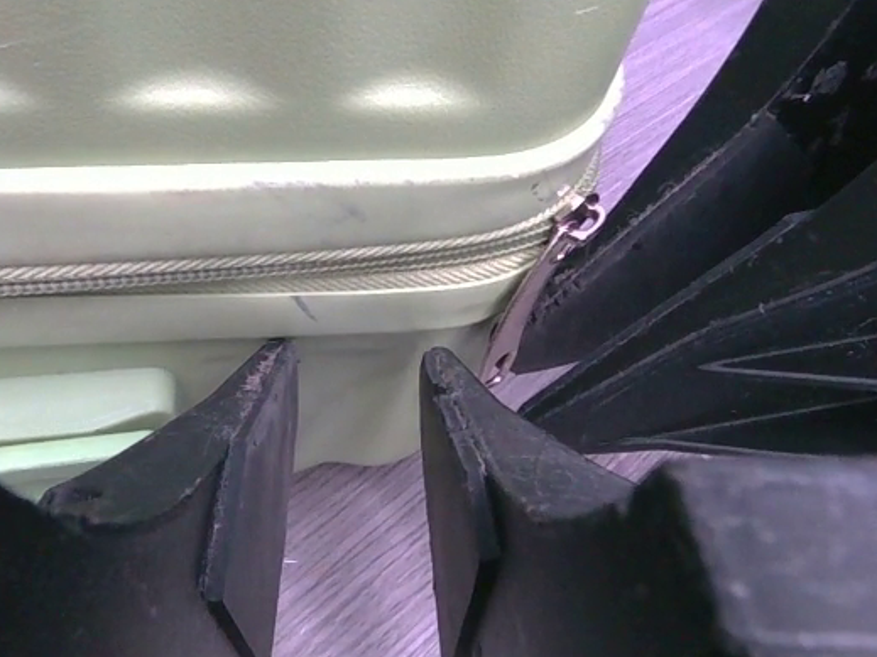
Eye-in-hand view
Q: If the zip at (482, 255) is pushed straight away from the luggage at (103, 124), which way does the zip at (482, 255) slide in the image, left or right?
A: right
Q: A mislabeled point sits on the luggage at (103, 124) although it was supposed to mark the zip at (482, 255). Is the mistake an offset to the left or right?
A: left
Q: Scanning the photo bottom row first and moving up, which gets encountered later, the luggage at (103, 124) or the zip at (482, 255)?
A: the luggage
